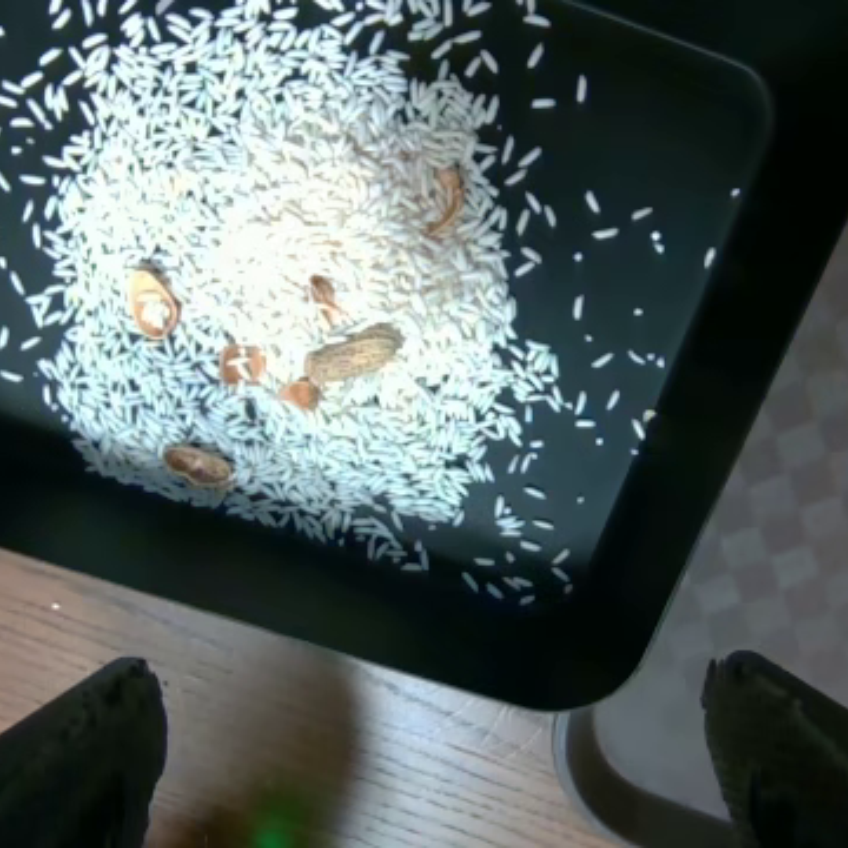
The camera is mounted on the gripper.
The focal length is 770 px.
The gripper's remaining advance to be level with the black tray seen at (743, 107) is 146 mm.
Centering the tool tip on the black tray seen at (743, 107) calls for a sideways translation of 84 mm to the right.
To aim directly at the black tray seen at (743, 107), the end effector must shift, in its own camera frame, up.
